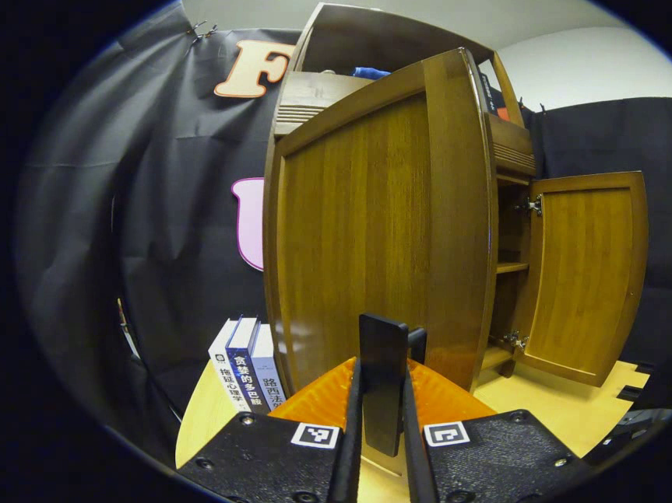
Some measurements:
Operator: Along the camera's viewing axis, how much farther is the point at (581, 157) than the point at (525, 160)?
1) 0.263 m
2) 0.170 m
3) 0.407 m
Robot: 1
Operator: Distance of the point at (292, 203) from the lens?
1) 0.069 m
2) 0.138 m
3) 0.277 m
4) 0.034 m
Robot: 3
Operator: What is the distance between the camera and the point at (473, 166)?
1) 0.054 m
2) 0.178 m
3) 0.098 m
Robot: 3
Operator: What's the z-distance of the point at (511, 253) from the camera?
1) 0.755 m
2) 0.488 m
Robot: 2
Operator: The point at (212, 219) is how far from the camera?
1) 0.154 m
2) 0.244 m
3) 0.611 m
4) 0.386 m
Robot: 3
